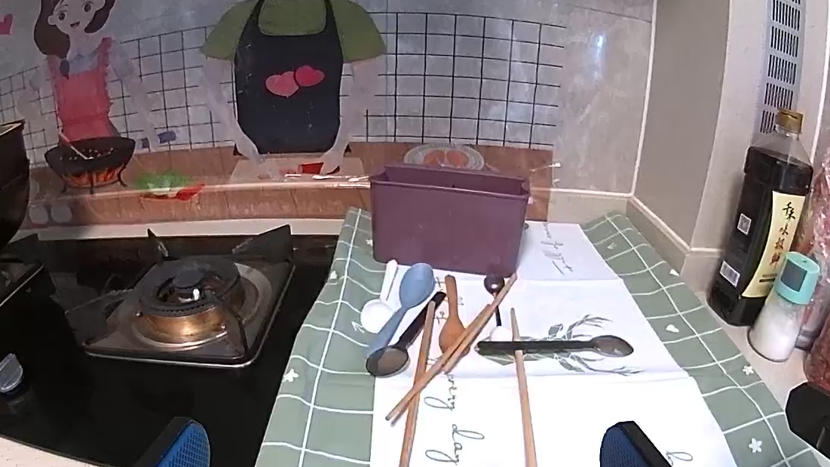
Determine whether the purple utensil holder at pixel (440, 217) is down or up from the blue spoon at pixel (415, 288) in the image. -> Up.
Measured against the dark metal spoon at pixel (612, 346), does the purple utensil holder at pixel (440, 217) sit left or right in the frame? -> Left.
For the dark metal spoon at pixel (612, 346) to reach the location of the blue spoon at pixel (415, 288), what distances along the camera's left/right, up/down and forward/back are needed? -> Left by 196 mm, up by 58 mm and forward by 90 mm.
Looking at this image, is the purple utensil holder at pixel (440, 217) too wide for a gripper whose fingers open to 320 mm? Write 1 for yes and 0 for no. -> 0
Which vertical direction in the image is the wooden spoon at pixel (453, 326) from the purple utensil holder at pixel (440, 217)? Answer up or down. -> Down.
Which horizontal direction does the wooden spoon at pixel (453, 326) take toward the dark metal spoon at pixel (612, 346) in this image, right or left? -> Right.
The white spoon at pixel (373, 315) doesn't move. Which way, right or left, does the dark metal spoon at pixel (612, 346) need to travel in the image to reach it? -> Left.
